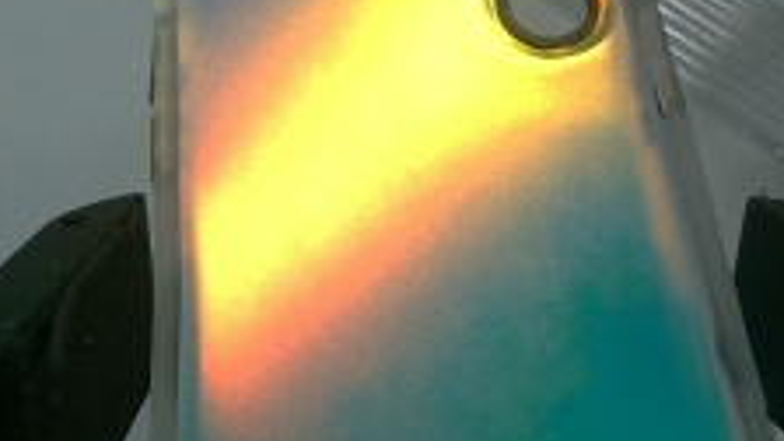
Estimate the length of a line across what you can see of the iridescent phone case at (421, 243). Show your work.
Physical span: about 6.6 cm
Opposite edges: (155, 246), (715, 241)
Span in pixels = sqrt((715 - 155)^2 + (246 - 241)^2) = 560 px
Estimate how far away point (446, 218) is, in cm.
9.1
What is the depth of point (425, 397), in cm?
8.4
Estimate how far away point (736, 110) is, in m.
0.28
